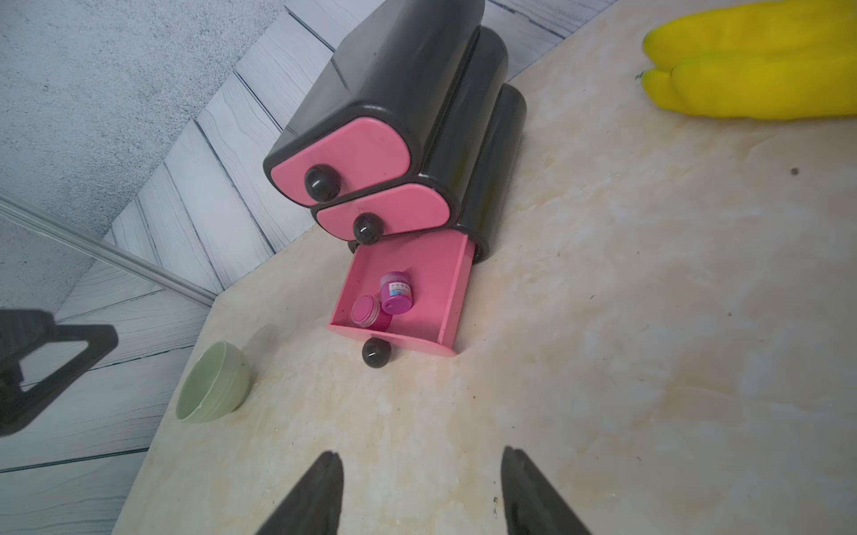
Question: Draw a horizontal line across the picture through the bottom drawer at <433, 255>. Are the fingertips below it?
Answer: yes

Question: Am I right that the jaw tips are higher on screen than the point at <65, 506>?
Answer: yes

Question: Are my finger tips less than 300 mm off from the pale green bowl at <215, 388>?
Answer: no

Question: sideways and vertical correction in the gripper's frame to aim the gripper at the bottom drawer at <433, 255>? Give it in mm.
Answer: right: 9 mm, down: 37 mm

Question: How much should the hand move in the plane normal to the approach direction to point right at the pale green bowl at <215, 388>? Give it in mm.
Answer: left: 283 mm, down: 213 mm

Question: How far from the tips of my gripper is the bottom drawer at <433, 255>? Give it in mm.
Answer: 252 mm

